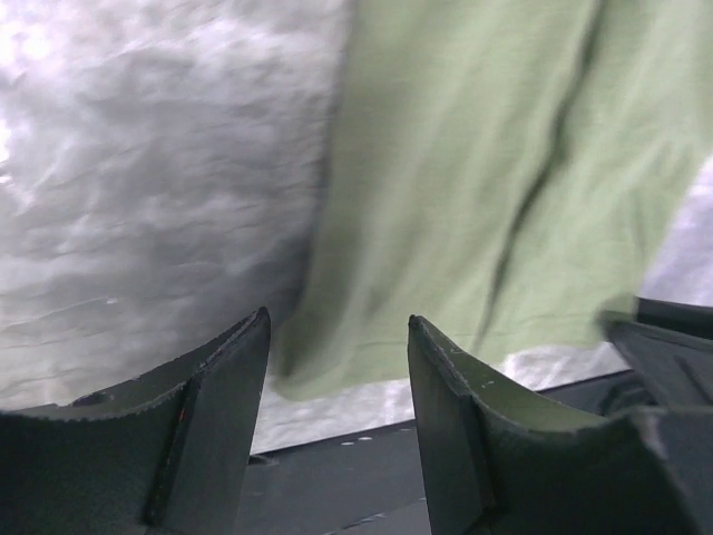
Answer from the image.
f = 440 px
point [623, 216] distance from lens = 262 mm
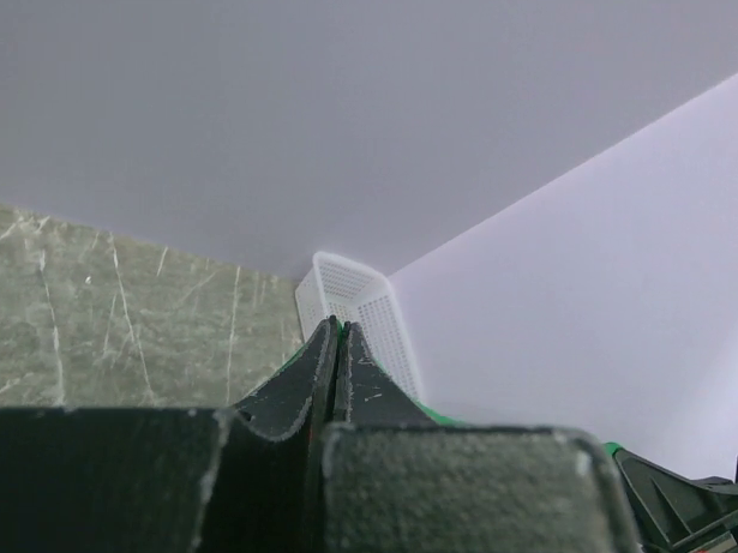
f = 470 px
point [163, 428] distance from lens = 33 mm
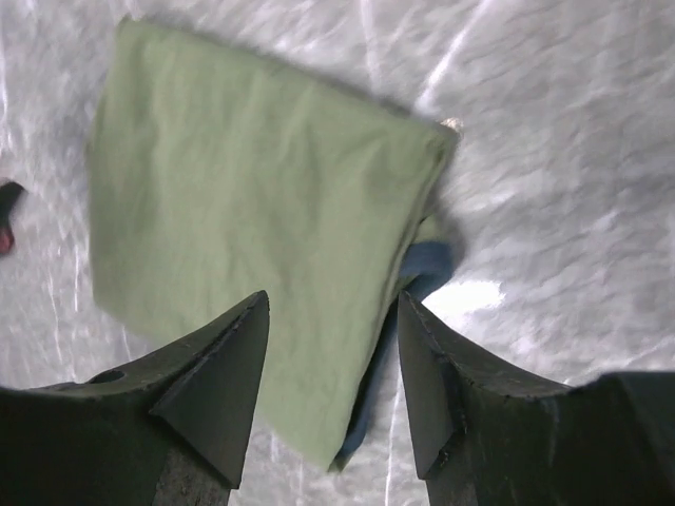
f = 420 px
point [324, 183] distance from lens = 239 mm
